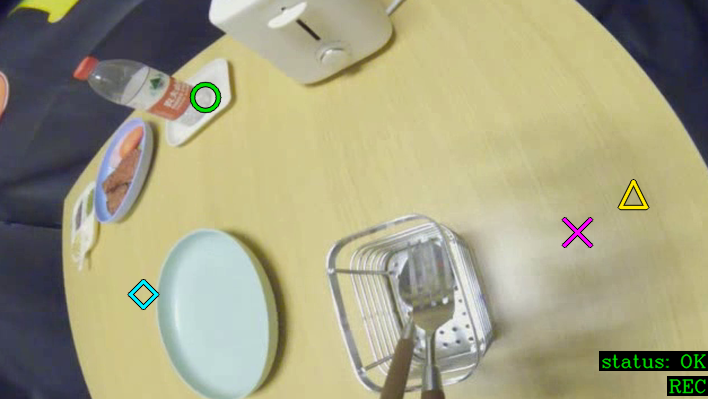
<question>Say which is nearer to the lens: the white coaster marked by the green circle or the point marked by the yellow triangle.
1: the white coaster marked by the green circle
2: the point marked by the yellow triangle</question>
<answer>2: the point marked by the yellow triangle</answer>
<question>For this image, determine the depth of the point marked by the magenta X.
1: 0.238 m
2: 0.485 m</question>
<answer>1: 0.238 m</answer>
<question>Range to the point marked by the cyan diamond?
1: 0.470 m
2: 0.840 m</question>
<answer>1: 0.470 m</answer>
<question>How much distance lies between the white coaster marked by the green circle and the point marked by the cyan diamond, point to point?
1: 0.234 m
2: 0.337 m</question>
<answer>2: 0.337 m</answer>
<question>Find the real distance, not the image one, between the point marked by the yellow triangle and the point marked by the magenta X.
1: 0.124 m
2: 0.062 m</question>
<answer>2: 0.062 m</answer>
